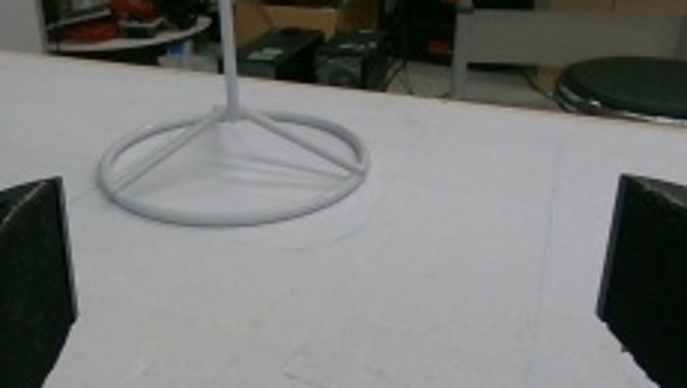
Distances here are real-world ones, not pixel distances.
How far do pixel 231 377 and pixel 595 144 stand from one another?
0.251 m

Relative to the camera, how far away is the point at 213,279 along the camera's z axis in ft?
0.775

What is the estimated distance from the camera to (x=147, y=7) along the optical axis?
293.7cm

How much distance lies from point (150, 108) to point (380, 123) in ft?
0.484

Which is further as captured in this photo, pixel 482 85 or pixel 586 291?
pixel 482 85

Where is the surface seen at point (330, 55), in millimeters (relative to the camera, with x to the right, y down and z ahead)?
(-42, -388, 1815)

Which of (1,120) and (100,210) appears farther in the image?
(1,120)

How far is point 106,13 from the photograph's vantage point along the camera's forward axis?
2942 mm

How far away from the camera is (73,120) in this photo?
38.6 centimetres

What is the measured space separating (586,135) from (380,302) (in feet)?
0.659

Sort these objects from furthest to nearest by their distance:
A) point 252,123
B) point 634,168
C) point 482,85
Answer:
point 482,85
point 252,123
point 634,168

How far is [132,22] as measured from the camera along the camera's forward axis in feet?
9.540

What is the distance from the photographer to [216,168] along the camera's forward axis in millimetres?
324

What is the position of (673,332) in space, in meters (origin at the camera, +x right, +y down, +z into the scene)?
(0.044, 0.018, 0.092)

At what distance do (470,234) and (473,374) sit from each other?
0.279 feet

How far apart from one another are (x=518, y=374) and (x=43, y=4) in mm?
3050

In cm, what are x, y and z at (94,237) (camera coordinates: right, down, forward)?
(-10.3, 1.8, 25.9)

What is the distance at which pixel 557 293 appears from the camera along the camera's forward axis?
0.236 m

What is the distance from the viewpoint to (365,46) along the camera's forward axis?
1871 mm

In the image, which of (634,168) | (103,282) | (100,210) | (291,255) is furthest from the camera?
(634,168)

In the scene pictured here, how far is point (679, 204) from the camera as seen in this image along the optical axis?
3.57 inches

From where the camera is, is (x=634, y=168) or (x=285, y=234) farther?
(x=634, y=168)

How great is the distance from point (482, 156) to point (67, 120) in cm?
24.7
